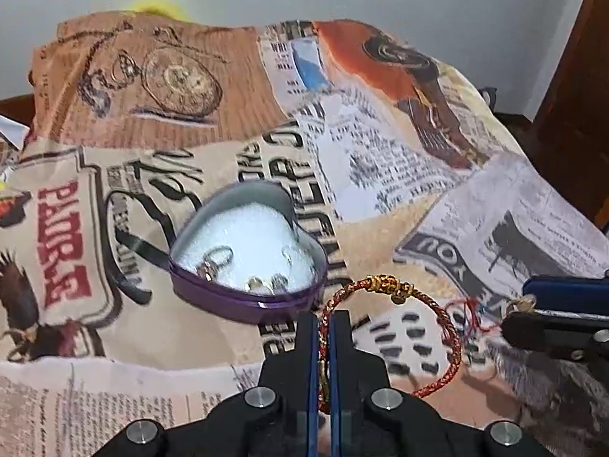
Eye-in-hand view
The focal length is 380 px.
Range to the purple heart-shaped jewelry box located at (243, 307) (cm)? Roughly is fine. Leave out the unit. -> 23
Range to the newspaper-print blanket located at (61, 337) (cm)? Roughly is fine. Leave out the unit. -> 18
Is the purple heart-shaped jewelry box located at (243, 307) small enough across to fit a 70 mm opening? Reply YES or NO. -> NO.
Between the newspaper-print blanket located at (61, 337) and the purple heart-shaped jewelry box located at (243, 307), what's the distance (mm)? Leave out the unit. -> 119
